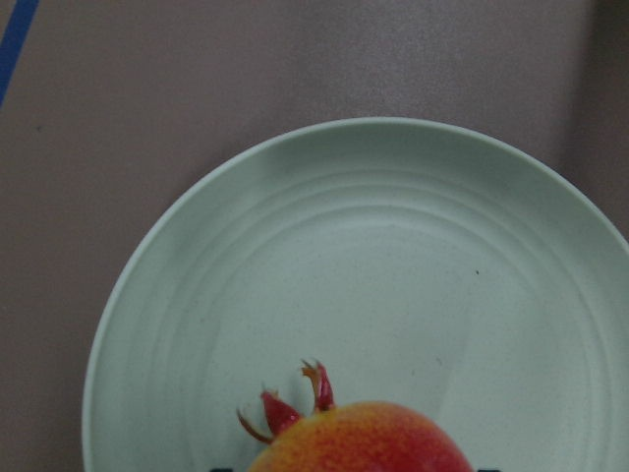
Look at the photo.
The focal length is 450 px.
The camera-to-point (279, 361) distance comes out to 19 centimetres.
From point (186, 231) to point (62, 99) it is 9 centimetres.
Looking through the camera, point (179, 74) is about 21 centimetres away.
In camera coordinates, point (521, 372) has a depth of 19 centimetres.
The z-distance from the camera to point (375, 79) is 21 centimetres.
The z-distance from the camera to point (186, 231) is 18 centimetres.
